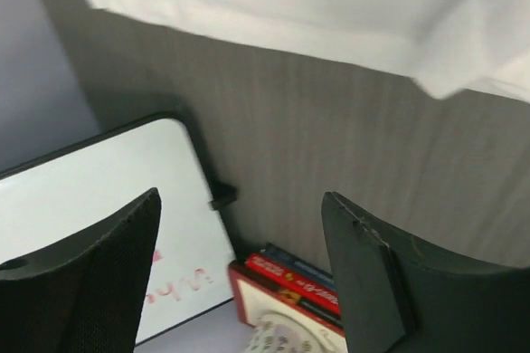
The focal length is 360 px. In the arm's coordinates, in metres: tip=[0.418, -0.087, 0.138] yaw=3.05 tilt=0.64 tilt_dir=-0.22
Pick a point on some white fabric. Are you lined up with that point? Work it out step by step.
White fabric: at (439, 10)
Going straight down, the gripper lands at: (361, 69)
Offset right in the image ≈ 0.030 m
Offset up in the image ≈ 0.045 m
Image right, in the arm's axes = (cos(yaw), sin(yaw)) = (cos(3.05), sin(3.05)) = (-0.996, 0.091)
Image up, in the arm's axes = (-sin(yaw), cos(yaw)) = (-0.091, -0.996)
Move = offset right * image right + offset up * image up = 0.030 * (-0.996, 0.091) + 0.045 * (-0.091, -0.996) = (-0.034, -0.042) m
New position = tip + move = (0.418, -0.087) + (-0.034, -0.042) = (0.384, -0.129) m
Length of the move = sqrt((-0.034)^2 + (-0.042)^2) = 0.054 m
Lined up (within 0.02 m)? 0.054 >= 0.02, so no
